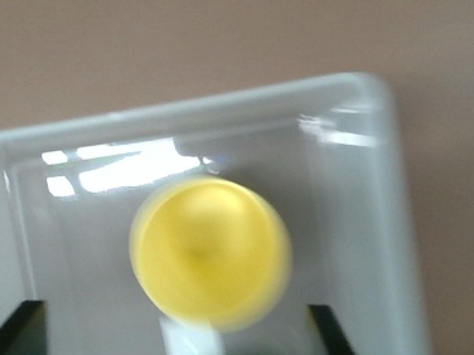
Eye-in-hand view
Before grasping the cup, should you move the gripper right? Yes
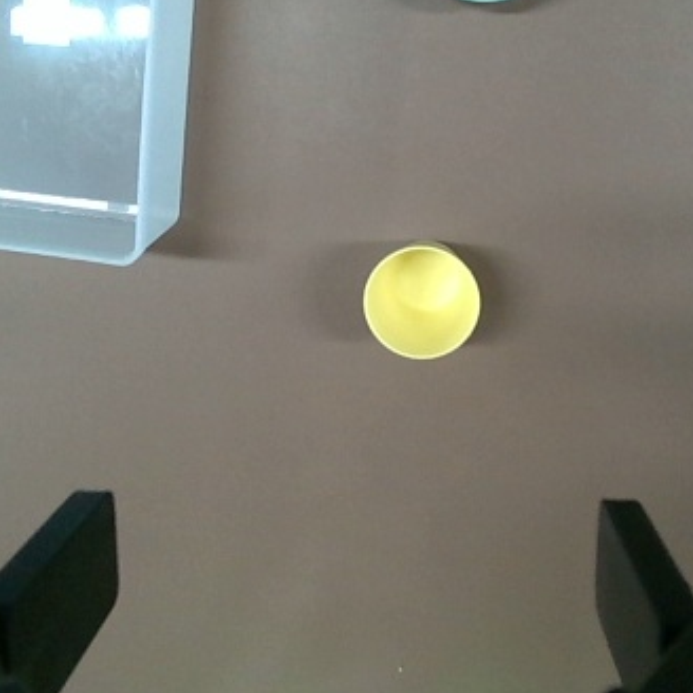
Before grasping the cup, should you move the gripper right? Yes
